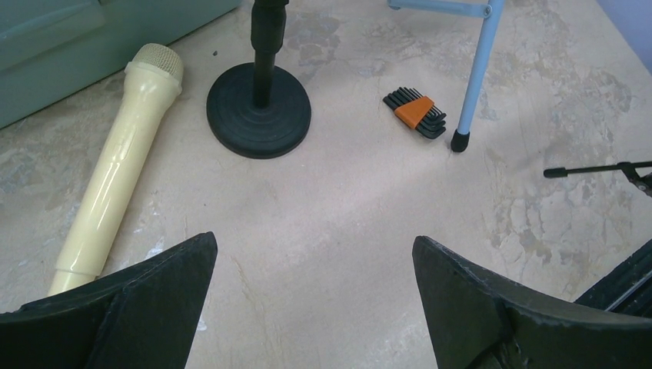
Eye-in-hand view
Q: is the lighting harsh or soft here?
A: Soft and fairly dim
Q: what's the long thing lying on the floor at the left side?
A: a cream microphone
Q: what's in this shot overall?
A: A gripper's two dark fingers over a scuffed light floor, with a cream microphone, a round black stand base, a hex key set and a light blue leg with a black tip.
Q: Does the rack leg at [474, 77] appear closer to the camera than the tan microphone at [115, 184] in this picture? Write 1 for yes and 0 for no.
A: 0
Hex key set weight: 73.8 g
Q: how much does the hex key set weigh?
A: 73.8 g
